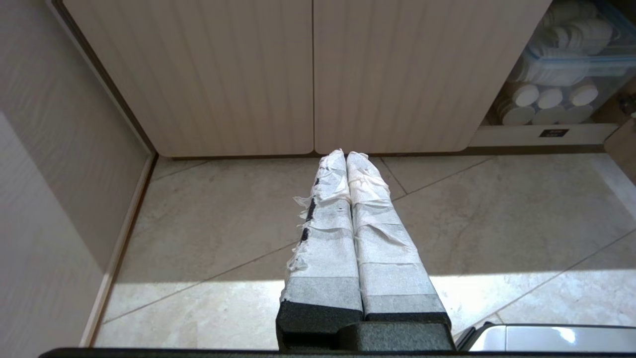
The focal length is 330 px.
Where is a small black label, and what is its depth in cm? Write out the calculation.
Pixel: (550, 133)
Edges: (541, 133), (566, 133)
Apparent size = 566 − 541 = 25 px
True size ≈ 7.1 cm
Depth = focal length × true size ÷ apparent size = 330 × 7.1 ÷ 25 = 93.7 cm
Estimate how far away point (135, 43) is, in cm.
62.3
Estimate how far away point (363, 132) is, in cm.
84.3
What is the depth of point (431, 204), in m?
0.881
